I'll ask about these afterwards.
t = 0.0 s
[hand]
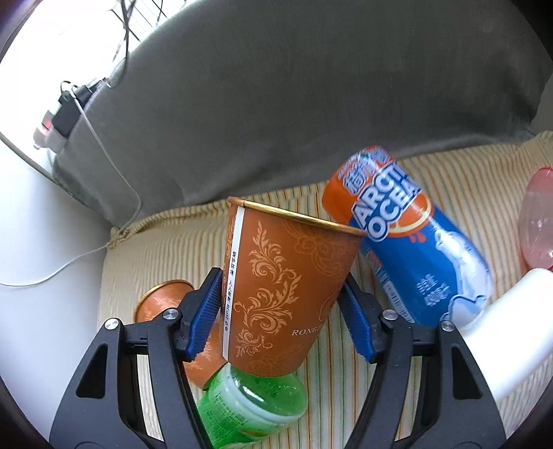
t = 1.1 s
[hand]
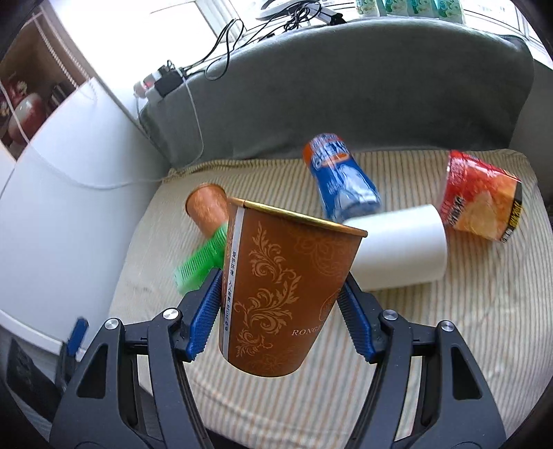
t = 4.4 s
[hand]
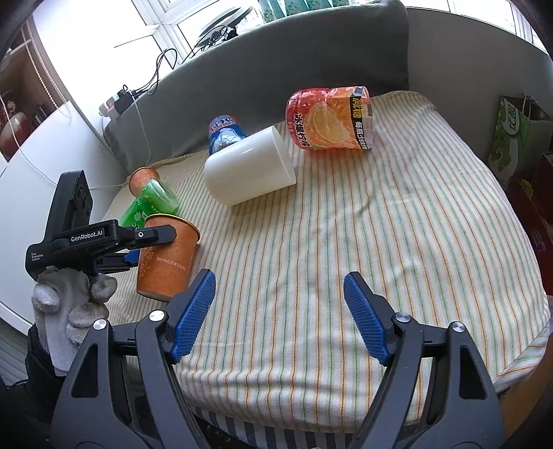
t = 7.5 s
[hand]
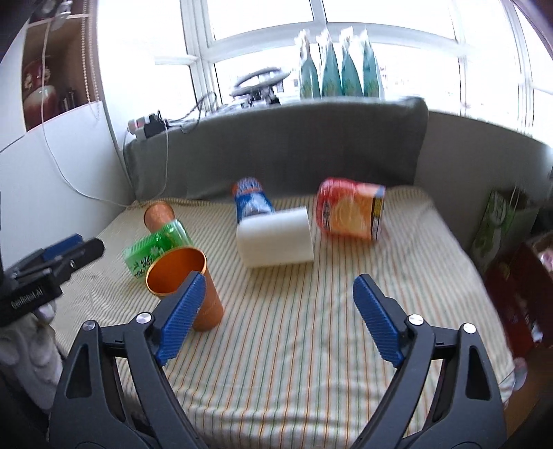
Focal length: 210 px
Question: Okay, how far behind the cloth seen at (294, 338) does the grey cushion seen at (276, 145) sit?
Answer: Roughly 25.4 cm farther from the camera.

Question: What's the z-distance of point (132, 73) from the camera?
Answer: Approximately 52.5 cm.

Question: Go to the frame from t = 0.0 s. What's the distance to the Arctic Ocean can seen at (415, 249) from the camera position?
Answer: It's about 9.2 cm away.

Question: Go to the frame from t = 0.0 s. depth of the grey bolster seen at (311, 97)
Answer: 15.8 cm or so.

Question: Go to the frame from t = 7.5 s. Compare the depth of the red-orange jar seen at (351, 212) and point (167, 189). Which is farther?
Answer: I'd go with point (167, 189).

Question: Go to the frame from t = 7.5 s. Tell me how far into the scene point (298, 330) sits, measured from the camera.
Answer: Roughly 20.9 cm from the viewpoint.

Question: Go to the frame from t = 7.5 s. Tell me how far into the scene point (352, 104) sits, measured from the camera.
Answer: Its depth is about 37.7 cm.

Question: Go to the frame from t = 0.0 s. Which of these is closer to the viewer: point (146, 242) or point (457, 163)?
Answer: Point (457, 163), by the look of it.

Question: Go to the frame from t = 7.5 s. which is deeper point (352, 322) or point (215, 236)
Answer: Point (215, 236) is deeper.

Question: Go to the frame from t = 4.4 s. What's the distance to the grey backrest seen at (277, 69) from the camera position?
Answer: About 33.9 cm from the camera.

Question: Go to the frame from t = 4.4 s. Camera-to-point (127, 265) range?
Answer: Approximately 22.1 cm.

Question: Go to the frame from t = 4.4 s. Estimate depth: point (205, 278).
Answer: 10.2 cm or so.

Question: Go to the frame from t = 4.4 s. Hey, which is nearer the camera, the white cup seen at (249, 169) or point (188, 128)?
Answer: The white cup seen at (249, 169), by the look of it.

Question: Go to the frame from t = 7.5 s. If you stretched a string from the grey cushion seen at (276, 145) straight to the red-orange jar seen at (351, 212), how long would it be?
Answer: Just about 25.5 cm.

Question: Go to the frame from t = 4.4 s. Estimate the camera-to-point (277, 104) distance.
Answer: I'd say 39.7 cm.

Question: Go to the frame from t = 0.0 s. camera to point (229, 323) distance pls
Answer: About 8.7 cm.

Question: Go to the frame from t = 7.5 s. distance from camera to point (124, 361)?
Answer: It's roughly 17.5 cm from the lens.

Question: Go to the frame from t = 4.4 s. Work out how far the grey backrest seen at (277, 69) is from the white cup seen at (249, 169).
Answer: Roughly 26.5 cm in a straight line.

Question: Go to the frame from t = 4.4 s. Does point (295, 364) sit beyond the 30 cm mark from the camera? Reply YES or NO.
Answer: NO

